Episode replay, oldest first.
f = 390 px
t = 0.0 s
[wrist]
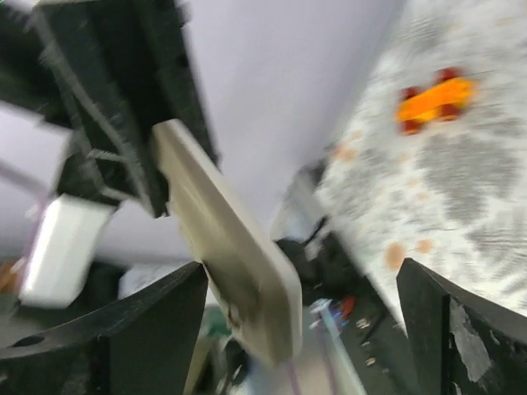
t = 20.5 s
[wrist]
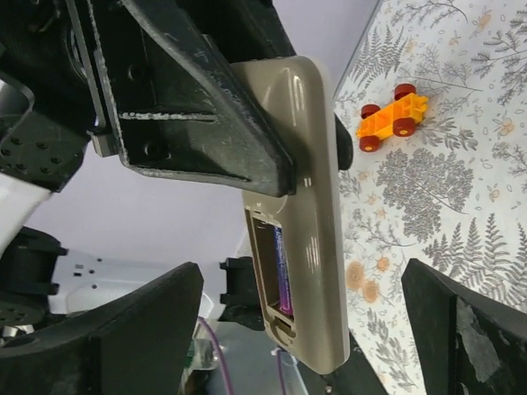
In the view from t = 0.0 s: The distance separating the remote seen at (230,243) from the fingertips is 30 millimetres.
